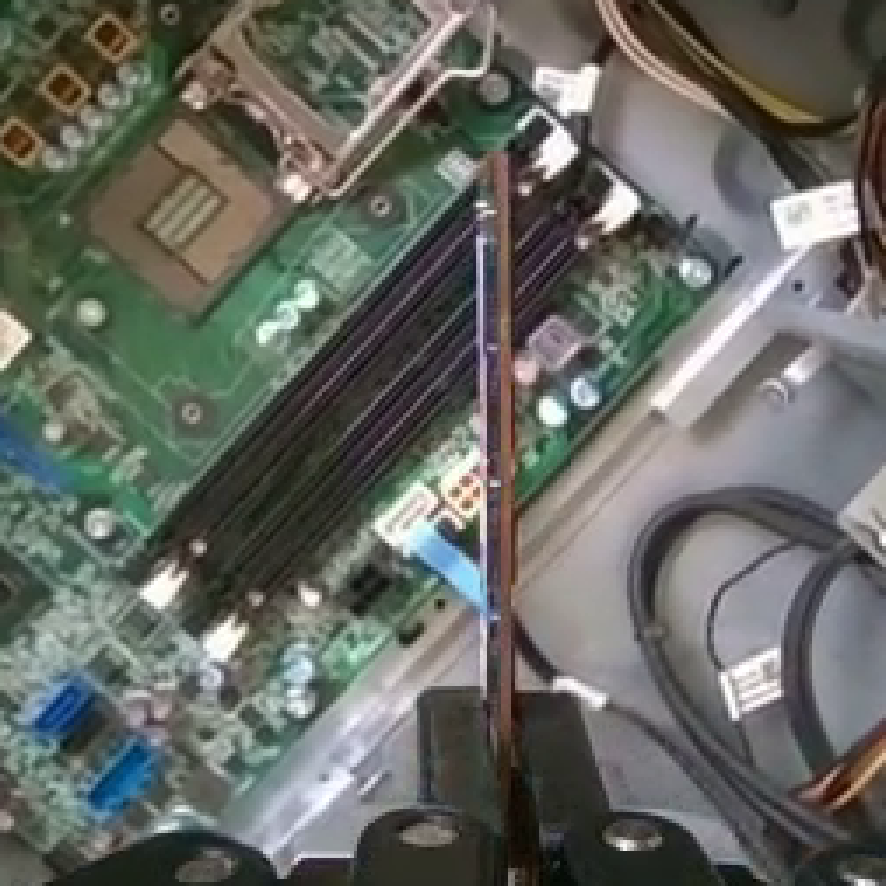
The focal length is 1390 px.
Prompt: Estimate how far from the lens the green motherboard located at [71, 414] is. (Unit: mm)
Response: 372mm.

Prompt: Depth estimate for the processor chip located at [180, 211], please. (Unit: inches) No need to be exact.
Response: 14in.

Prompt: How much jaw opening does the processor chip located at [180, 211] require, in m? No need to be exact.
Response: 0.04m.

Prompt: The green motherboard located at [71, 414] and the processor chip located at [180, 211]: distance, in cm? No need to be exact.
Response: 6cm.

